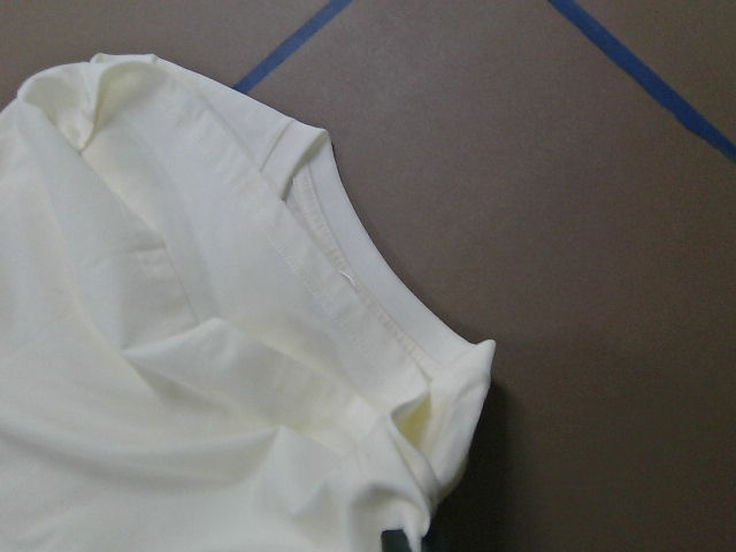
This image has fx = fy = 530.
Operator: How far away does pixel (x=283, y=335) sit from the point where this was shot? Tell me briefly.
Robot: 28.8 centimeters or so.
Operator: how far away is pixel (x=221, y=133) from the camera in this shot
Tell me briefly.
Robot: 32.8 centimeters or so.
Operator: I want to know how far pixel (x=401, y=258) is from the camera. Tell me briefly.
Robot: 30.0 centimeters, roughly.
